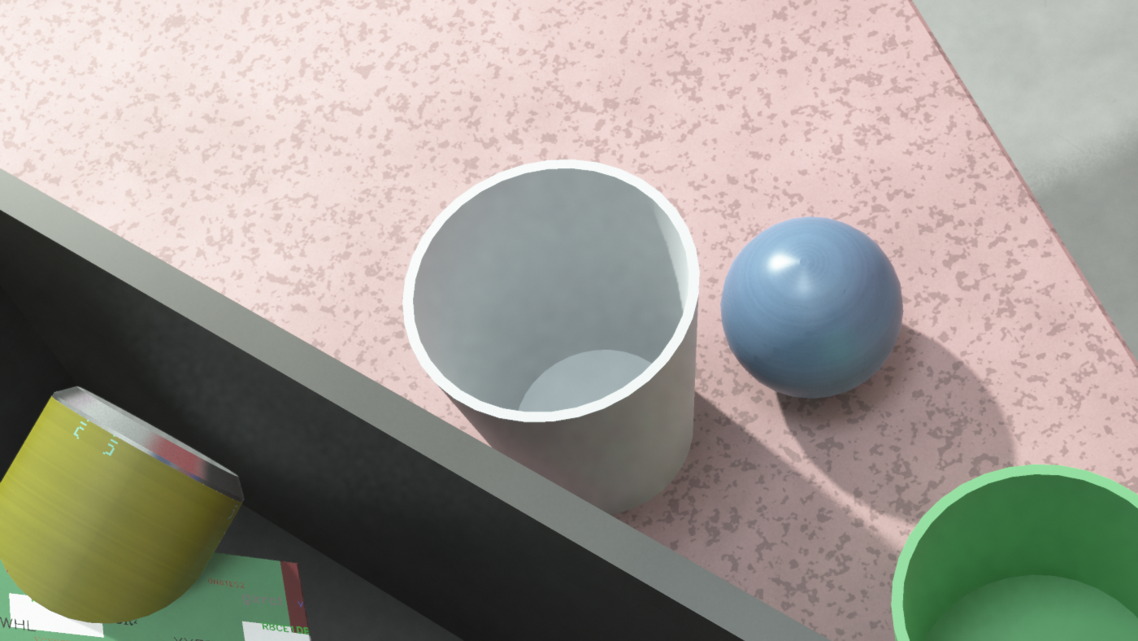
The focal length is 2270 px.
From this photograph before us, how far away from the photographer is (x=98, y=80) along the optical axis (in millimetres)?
838

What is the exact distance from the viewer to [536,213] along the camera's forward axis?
0.687 m

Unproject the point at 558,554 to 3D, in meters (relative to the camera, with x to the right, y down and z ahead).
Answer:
(-0.003, 0.056, 0.547)

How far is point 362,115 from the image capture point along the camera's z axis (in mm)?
810

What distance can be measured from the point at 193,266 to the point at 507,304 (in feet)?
0.452

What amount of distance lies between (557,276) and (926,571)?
153mm

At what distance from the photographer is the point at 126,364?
66.8cm

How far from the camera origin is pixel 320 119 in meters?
0.812

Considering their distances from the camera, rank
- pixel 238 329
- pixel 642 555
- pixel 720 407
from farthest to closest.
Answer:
pixel 720 407 > pixel 238 329 > pixel 642 555

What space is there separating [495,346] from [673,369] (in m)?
0.088

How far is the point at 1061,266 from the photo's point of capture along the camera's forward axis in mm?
734

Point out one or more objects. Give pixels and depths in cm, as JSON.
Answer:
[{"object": "ball", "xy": [811, 307], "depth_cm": 68.1}]

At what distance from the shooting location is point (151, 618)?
538 millimetres

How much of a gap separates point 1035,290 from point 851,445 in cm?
8.0

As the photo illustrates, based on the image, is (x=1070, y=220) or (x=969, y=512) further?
(x=1070, y=220)

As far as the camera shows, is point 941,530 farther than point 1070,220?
No

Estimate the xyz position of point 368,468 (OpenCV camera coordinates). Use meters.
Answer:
(-0.052, 0.038, 0.592)

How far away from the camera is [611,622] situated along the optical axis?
0.571 meters
